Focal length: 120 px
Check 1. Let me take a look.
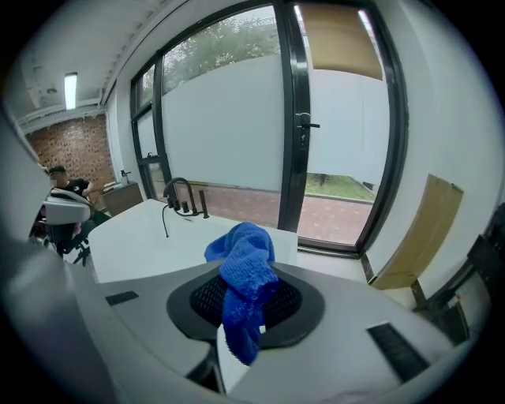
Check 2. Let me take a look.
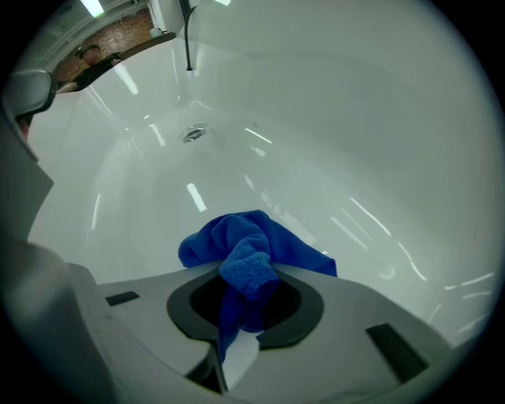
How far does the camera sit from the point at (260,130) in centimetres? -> Around 20.7 centimeters.
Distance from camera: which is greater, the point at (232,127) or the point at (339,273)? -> The point at (232,127) is further away.
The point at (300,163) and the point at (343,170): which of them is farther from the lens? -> The farther one is the point at (300,163).
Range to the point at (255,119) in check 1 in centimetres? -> That's 84.9 centimeters.
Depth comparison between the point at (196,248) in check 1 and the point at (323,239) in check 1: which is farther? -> My answer is the point at (323,239) in check 1.
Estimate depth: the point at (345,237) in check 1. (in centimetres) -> That's 99.2 centimeters.
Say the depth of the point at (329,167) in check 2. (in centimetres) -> It's about 14.4 centimeters away.
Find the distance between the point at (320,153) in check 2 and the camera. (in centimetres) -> About 14.7 centimeters.
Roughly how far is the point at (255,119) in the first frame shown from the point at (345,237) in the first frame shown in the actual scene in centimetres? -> About 139.0 centimeters apart.
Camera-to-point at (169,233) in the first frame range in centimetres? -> That's 93.0 centimeters.
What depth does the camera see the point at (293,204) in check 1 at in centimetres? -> It's roughly 101.1 centimeters from the lens.
